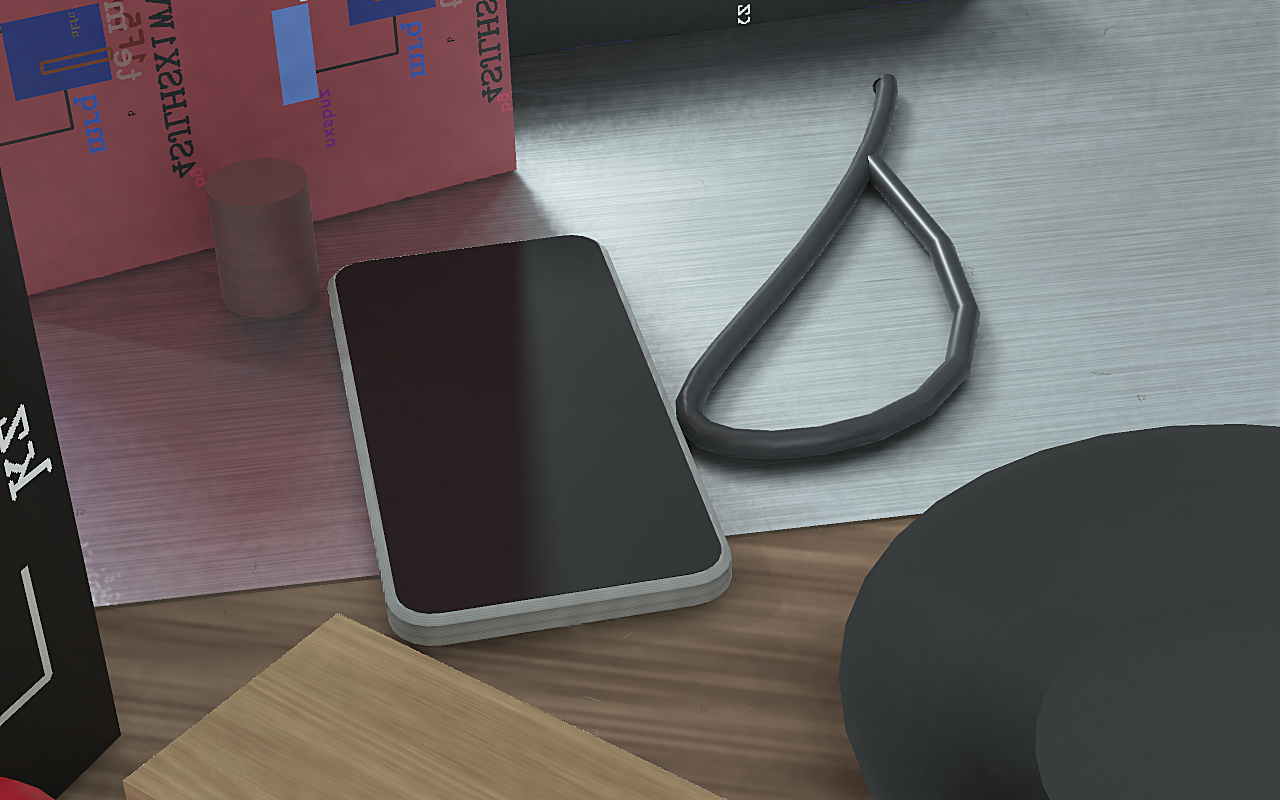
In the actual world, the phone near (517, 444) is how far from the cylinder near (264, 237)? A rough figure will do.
around 95 millimeters

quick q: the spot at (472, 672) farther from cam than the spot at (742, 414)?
nope

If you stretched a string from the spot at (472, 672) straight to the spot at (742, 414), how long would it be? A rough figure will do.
around 103 millimeters

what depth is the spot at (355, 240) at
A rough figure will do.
around 571 millimeters

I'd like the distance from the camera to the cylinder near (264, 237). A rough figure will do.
around 527 millimeters

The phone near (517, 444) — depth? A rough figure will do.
around 476 millimeters

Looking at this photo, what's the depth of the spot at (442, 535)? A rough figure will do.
around 450 millimeters

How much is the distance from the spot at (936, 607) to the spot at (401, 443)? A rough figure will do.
around 129 millimeters

